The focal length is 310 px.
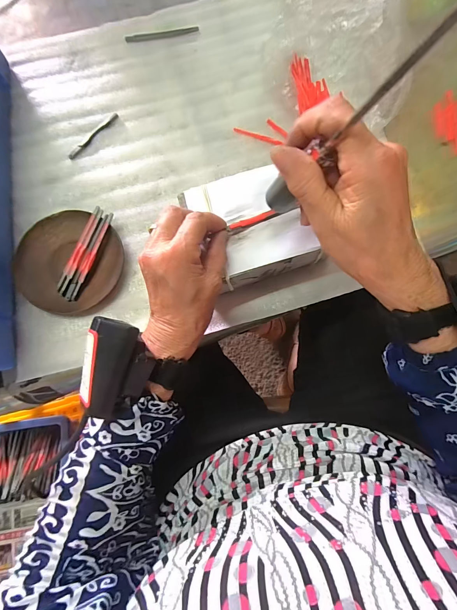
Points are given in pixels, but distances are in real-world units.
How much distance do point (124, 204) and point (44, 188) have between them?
0.096m

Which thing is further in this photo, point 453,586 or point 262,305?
point 262,305

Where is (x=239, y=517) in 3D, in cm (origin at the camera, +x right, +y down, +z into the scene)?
(0.9, 15.9, 23.2)

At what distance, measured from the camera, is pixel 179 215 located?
262mm

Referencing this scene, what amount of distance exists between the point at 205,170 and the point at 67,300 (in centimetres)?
22.0

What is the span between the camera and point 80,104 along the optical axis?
0.392 metres

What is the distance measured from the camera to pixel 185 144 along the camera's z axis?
1.256 feet

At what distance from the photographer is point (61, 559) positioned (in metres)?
0.224

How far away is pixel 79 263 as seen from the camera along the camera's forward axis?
0.340 meters

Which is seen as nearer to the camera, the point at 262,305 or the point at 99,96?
the point at 262,305

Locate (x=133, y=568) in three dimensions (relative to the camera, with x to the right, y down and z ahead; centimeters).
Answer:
(-7.5, 20.9, 24.6)

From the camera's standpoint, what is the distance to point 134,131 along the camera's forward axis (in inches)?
15.20

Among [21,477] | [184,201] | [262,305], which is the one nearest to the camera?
[184,201]

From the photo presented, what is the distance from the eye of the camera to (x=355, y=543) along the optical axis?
181mm

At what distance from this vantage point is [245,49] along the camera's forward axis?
406 mm

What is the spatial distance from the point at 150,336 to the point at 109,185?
0.215 meters

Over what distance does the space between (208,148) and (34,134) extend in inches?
8.55

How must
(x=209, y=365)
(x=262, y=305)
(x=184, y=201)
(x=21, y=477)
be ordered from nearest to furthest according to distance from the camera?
(x=184, y=201) < (x=262, y=305) < (x=209, y=365) < (x=21, y=477)

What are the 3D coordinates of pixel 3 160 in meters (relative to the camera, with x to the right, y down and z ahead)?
(-0.260, -0.167, 0.360)

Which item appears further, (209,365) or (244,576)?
(209,365)

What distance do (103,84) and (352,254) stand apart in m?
0.400

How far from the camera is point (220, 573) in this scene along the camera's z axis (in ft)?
0.610

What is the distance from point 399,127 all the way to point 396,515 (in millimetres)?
410
